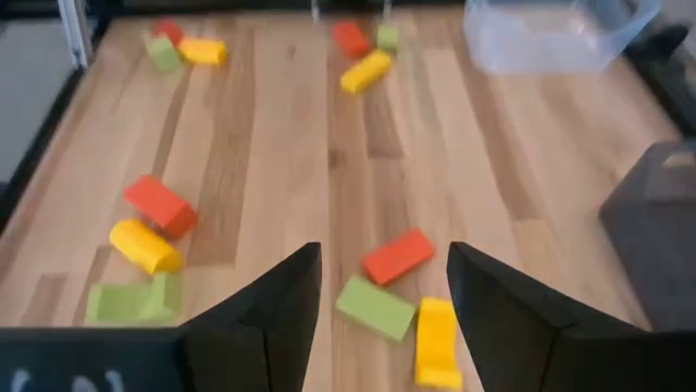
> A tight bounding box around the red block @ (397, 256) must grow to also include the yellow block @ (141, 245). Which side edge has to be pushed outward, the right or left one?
left
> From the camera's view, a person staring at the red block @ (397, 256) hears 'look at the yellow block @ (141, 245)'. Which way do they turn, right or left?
left
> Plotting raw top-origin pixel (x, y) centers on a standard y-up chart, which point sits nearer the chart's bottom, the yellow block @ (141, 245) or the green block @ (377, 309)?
the yellow block
